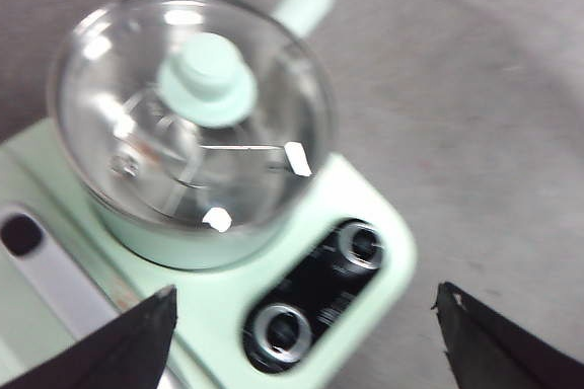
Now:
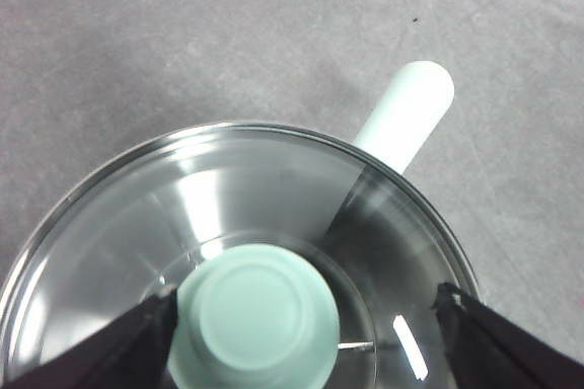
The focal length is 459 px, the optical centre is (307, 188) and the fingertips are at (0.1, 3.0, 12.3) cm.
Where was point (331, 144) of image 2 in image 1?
[251, 12]
